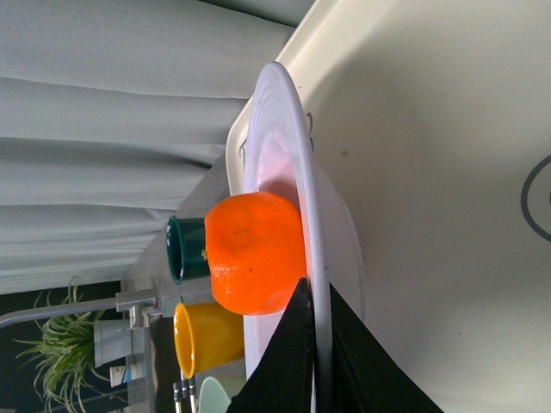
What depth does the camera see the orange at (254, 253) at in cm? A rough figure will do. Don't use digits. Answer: fifteen centimetres
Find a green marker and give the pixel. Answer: not in view
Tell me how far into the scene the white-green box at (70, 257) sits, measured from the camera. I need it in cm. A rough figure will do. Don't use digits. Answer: white-green box not found
